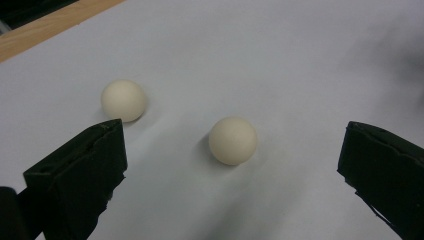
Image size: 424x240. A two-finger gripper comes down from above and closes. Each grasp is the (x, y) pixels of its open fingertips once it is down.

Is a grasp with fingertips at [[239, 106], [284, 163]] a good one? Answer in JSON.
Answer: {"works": false, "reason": "slips"}

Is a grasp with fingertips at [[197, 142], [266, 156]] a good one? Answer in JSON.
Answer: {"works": true}

